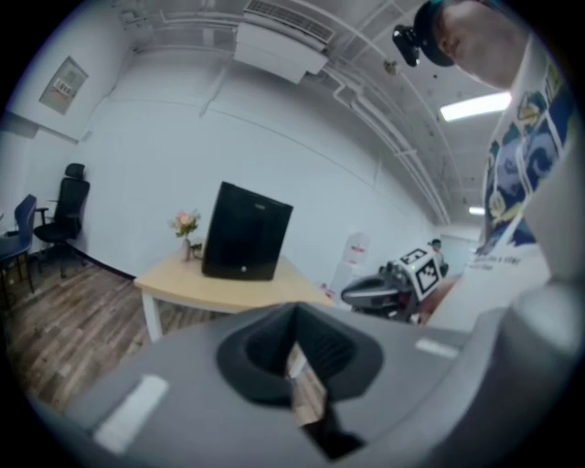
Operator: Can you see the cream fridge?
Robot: No
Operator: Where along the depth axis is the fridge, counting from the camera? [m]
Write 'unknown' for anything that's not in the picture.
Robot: Roughly 0.68 metres
